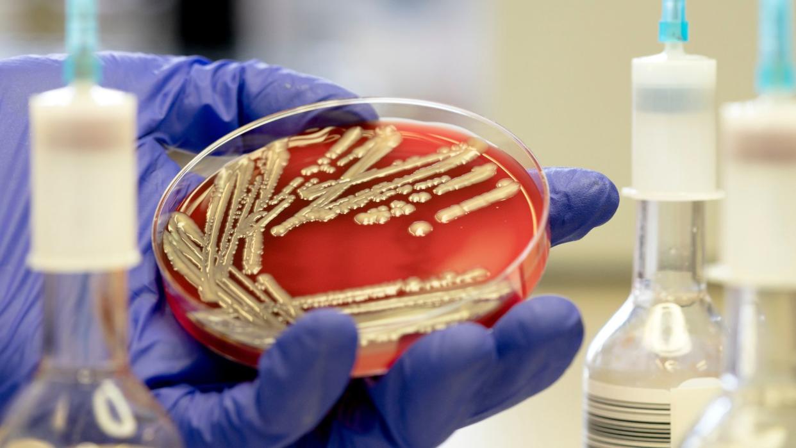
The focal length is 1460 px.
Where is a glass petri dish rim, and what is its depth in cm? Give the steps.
Position in the image: (361, 100)
Edges: (177, 174), (543, 170)
Size in pixels = √((543 - 177)² + (174 - 170)²) = 366 px
Actual size ≈ 8.5 cm
Depth = focal length × actual size / size in pixels = 1460 × 8.5 / 366 = 33.9 cm
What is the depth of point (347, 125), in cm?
36.7
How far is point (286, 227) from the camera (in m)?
0.34
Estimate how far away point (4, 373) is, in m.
0.32
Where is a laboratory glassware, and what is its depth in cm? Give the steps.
Position in the image: (354, 225)
Edges: (156, 250), (548, 203)
Size in pixels = √((548 - 156)² + (250 - 203)²) = 395 px
Actual size ≈ 9.0 cm
Depth = focal length × actual size / size in pixels = 1460 × 9.0 / 395 = 33.3 cm
